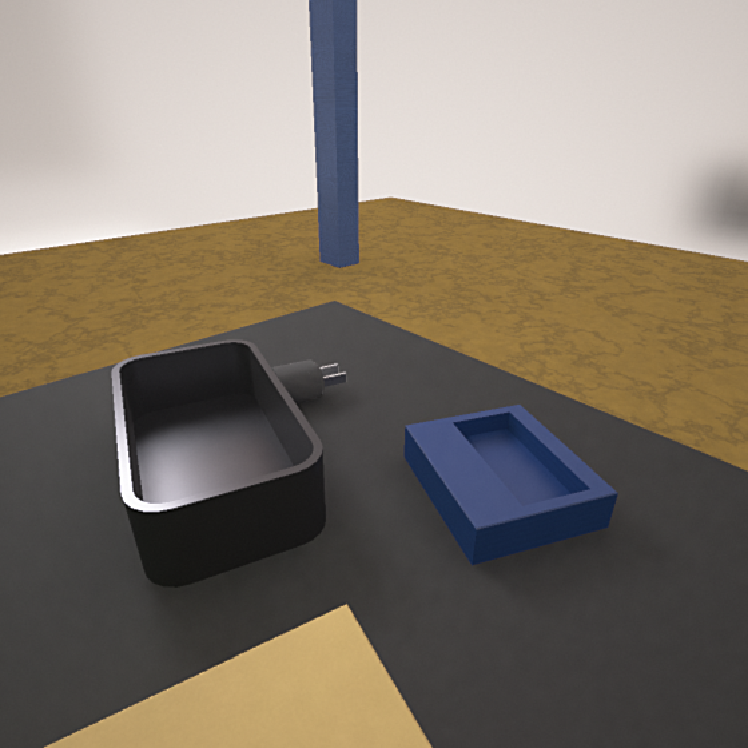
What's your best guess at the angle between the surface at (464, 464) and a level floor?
About 0 degrees
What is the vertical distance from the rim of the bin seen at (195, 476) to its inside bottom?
About 3 centimeters
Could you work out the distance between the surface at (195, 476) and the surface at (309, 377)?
About 9 centimeters
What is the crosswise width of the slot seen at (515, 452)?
About 3 centimeters
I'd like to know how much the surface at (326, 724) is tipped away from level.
About 0 degrees
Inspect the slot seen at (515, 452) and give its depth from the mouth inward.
About 1 centimeter
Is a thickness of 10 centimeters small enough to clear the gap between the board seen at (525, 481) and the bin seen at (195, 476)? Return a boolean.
False
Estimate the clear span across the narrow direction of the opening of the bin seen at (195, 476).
About 7 centimeters
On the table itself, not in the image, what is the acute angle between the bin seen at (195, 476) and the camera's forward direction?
About 26 degrees
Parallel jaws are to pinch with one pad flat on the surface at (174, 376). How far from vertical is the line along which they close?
About 90 degrees
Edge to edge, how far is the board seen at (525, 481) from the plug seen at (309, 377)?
About 7 centimeters
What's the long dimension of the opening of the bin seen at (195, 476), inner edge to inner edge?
About 13 centimeters
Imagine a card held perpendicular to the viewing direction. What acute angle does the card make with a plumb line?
About 28 degrees
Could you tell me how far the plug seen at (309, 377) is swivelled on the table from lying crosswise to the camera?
About 27 degrees
